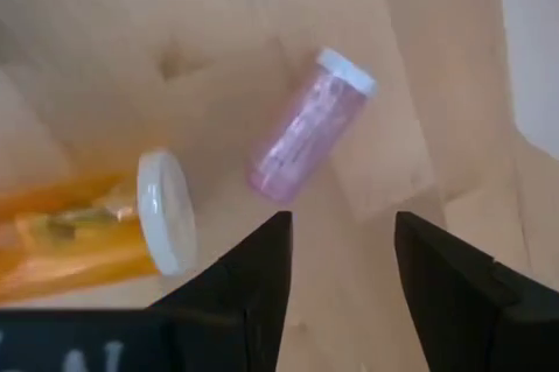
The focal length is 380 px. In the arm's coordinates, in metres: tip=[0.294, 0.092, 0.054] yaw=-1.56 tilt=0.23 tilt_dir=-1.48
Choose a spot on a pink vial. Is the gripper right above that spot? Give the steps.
Pink vial: pixel (307, 127)
Where the gripper would land: (307, 155)
Error right in the picture ≈ -0.004 m
Error up in the picture ≈ 0.017 m
Picture right, in the arm's axes = (cos(yaw), sin(yaw)) = (cos(-1.56), sin(-1.56)) = (0.011, -1.000)
Picture up, in the arm's axes = (-sin(yaw), cos(yaw)) = (1.000, 0.011)
Move = error right * picture right + error up * picture up = -0.004 * (0.011, -1.000) + 0.017 * (1.000, 0.011) = (0.017, 0.004) m
Target = tip + move = (0.294, 0.092) + (0.017, 0.004) = (0.311, 0.096) m
Distance to move = sqrt(0.017^2 + 0.004^2) = 0.017 m
Lined up (within 0.02 m)? 0.017 < 0.02, so yes
